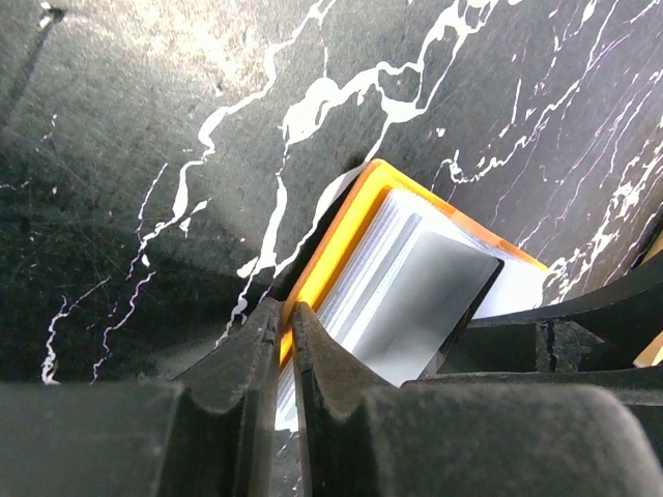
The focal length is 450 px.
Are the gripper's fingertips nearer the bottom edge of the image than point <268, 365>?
No.
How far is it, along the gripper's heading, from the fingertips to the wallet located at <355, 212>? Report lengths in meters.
0.022 m in the pointing direction.
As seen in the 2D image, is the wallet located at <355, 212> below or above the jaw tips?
In the 2D image, the wallet located at <355, 212> is above the jaw tips.
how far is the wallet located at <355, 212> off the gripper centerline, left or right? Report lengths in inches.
Roughly 0.9 in to the right for the wallet located at <355, 212>.
